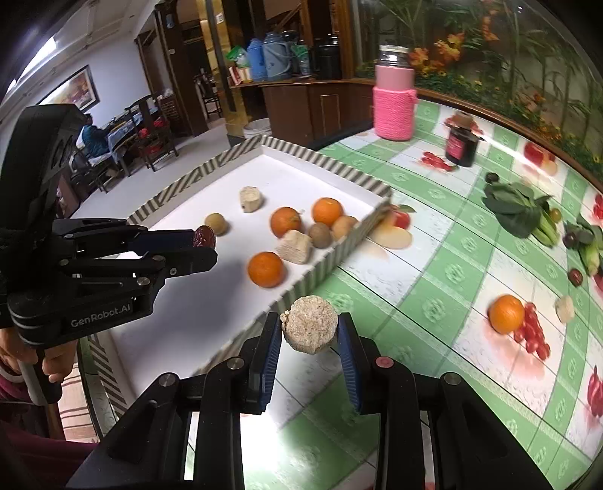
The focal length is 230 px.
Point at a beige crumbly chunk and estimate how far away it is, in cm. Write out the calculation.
Location: (311, 320)
Opposite edges: (289, 344), (331, 305)
Size in pixels = √((331 - 289)² + (344 - 305)²) = 57 px
Real size ≈ 2.9 cm
Depth = focal length × real size / size in pixels = 230 × 2.9 / 57 = 11.7 cm
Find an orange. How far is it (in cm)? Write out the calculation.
Location: (327, 210)
Opposite edges: (316, 222), (336, 200)
Size in pixels = √((336 - 316)² + (222 - 200)²) = 30 px
Real size ≈ 2.9 cm
Depth = focal length × real size / size in pixels = 230 × 2.9 / 30 = 22.2 cm
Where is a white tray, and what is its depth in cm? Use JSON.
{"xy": [204, 317], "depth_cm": 18.4}
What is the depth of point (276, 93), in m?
1.23
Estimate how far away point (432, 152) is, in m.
0.34
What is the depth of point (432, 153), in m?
0.34
